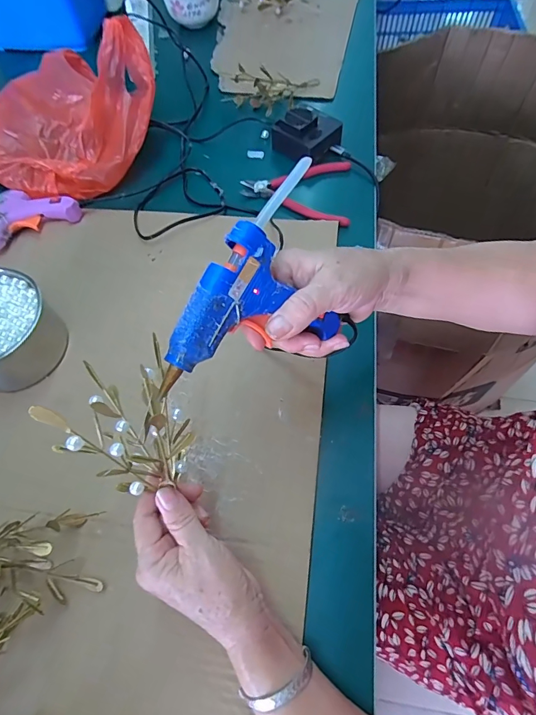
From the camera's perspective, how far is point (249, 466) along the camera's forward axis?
365mm

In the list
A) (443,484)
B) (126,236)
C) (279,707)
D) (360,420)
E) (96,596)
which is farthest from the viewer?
(126,236)

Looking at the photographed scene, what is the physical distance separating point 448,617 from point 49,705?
1.200 ft

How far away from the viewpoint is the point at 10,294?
0.42 m

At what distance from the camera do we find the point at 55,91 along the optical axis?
56.1 centimetres

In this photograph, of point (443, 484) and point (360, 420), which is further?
point (443, 484)

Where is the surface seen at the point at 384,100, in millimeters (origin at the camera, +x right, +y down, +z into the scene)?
(252, -552, 882)

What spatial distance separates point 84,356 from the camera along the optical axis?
43.4 cm

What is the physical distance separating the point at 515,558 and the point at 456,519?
6.57 inches

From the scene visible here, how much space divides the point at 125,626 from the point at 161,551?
3.98 inches

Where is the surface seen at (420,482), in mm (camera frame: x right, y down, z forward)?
(184, 152, 457)

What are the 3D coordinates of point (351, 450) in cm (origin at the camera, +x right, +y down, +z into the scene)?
(8.3, 9.3, 37.8)

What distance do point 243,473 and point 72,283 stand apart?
0.32 m

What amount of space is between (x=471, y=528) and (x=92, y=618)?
1.235 feet

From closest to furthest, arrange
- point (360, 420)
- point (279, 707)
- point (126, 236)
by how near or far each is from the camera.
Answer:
point (279, 707) < point (360, 420) < point (126, 236)

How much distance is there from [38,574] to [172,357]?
0.800 ft

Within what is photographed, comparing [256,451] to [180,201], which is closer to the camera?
[256,451]

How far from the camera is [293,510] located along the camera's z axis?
1.133 ft

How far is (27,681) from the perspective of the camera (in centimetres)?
28.9

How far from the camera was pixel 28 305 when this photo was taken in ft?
1.33

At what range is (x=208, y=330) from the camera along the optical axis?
24.5 centimetres

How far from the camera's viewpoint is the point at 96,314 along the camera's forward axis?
46.3cm

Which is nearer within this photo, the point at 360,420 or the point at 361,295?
the point at 361,295
